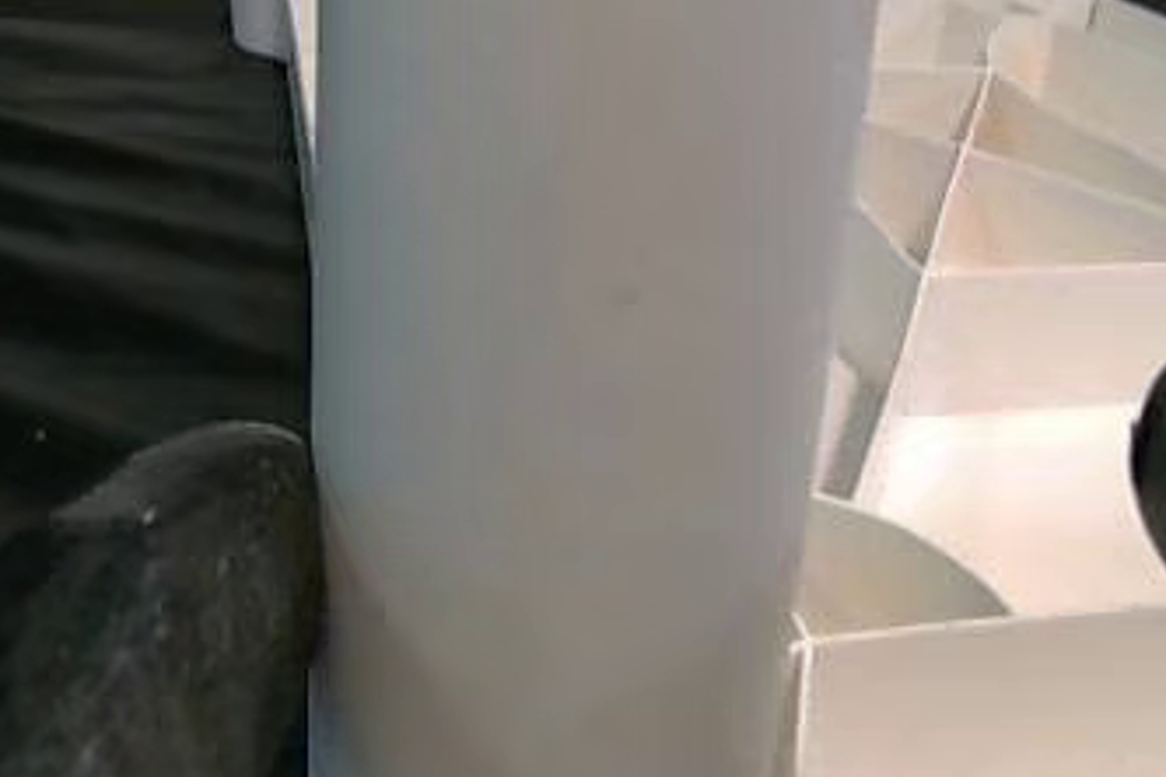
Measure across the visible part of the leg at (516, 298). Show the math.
Real span ≈ 3.3 cm
Edges: (315, 282), (828, 325)
Span in the image = √((828 − 315)² + (325 − 282)²) = 515 px
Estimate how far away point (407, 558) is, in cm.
9.0
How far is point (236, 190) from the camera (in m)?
0.448
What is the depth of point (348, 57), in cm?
8.6
